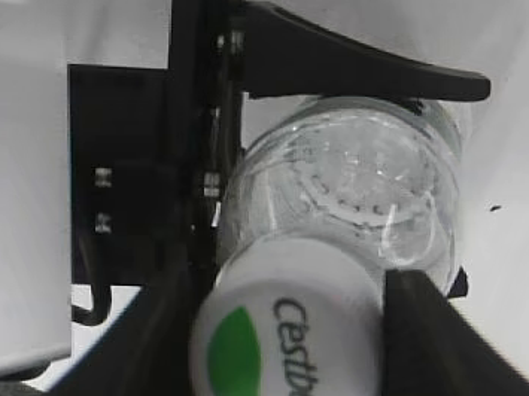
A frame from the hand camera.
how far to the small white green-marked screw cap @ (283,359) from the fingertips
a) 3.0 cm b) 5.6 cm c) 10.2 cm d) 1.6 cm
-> d
